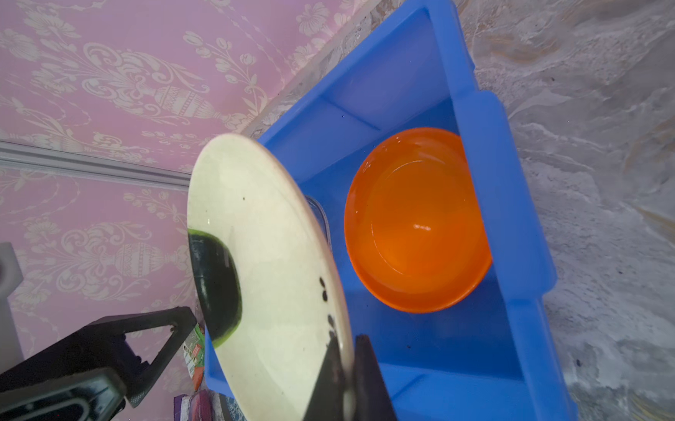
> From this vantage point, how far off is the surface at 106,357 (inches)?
~8 inches
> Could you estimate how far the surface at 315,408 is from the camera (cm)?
~6 centimeters
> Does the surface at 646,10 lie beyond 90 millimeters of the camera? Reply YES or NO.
YES
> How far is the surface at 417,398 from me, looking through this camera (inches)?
~7 inches
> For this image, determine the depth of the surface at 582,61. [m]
~0.17 meters
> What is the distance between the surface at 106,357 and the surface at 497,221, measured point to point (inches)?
~11 inches
